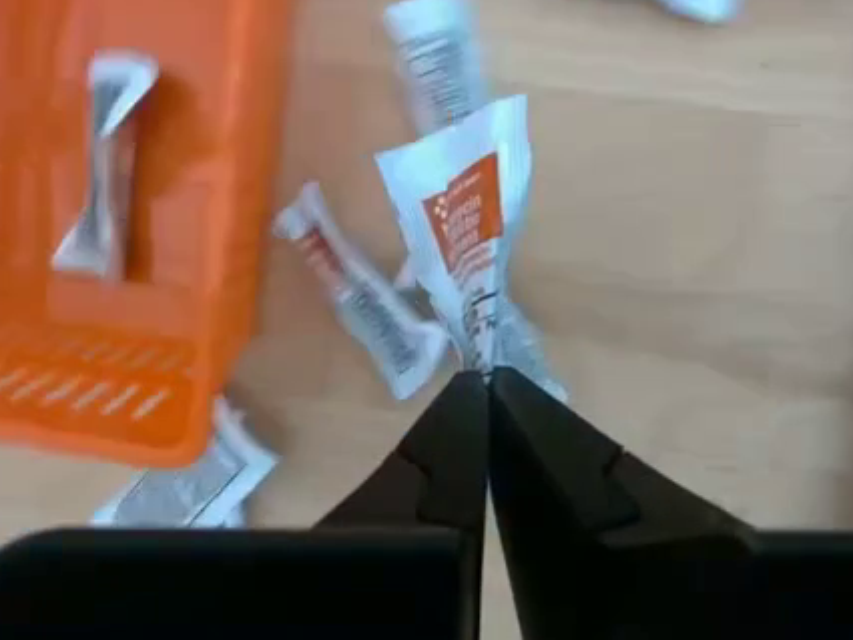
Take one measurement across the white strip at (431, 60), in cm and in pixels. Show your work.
True size ≈ 2.2 cm
Endpoints: (399, 70), (478, 47)
Apparent size = √((478 - 399)² + (70 - 47)²) = 82 px
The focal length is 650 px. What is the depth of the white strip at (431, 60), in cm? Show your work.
Distance from the camera = focal length × true size / apparent size = 650 × 2.2 / 82 = 17.4 cm
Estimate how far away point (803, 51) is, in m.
0.163
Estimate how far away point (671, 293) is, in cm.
17.0
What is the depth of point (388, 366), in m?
0.176
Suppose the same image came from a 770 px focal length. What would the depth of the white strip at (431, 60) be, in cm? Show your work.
Distance from the camera = focal length × true size / apparent size = 770 × 2.2 / 82 = 20.7 cm
